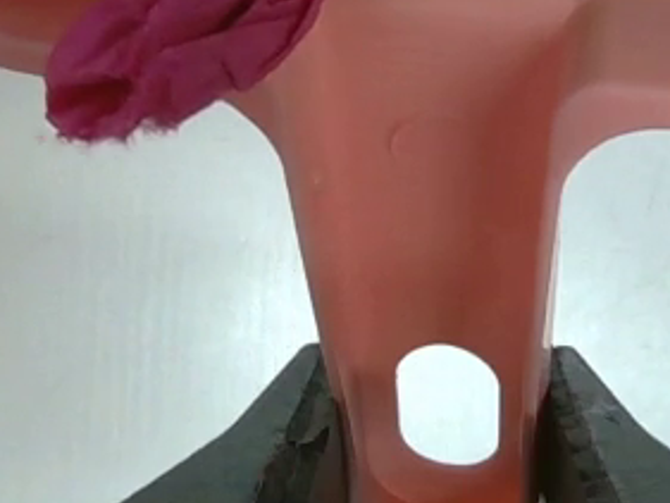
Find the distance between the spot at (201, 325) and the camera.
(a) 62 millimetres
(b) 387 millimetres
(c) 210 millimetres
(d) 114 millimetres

(b)

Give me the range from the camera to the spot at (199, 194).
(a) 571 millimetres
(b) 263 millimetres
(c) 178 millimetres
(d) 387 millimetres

(d)

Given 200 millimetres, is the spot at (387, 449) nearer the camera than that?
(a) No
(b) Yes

(b)

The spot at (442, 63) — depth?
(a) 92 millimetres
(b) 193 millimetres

(a)

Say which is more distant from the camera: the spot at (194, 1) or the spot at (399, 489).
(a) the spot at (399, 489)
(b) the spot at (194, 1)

(a)

